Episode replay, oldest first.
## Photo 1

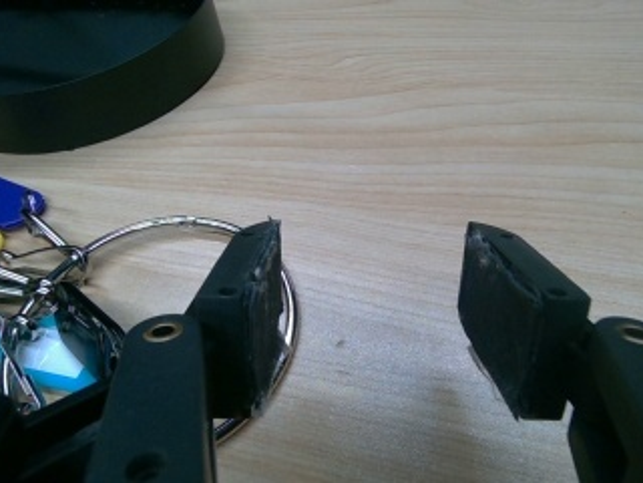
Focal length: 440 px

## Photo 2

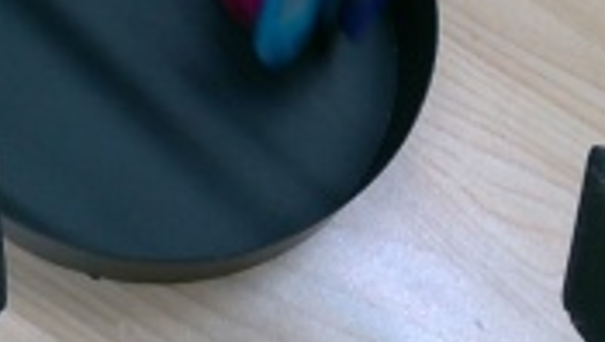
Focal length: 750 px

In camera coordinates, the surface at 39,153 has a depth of 204 millimeters.
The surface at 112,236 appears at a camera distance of 202 millimeters.
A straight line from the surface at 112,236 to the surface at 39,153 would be 31 millimeters long.
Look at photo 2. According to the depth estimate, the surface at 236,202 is 213 millimeters from the camera.
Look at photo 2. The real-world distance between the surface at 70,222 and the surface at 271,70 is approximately 76 millimeters.
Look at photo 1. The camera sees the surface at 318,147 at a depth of 188 millimeters.
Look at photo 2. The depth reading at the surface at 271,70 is 230 millimeters.
